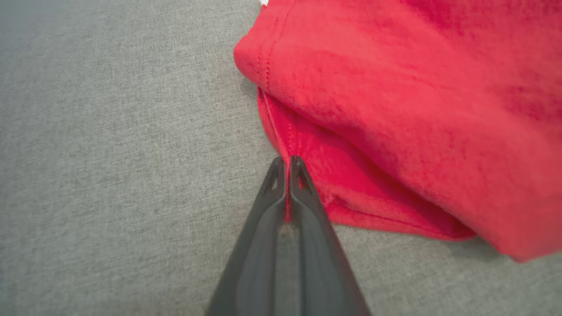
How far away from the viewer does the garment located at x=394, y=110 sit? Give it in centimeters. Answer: approx. 8.6 cm
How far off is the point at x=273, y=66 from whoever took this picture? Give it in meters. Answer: approx. 0.100 m
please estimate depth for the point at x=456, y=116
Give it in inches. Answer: approx. 3.3 in
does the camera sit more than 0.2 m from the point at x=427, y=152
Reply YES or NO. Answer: NO
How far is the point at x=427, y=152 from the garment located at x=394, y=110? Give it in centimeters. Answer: approx. 2.0 cm
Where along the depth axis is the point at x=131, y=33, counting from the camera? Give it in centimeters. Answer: approx. 14.6 cm
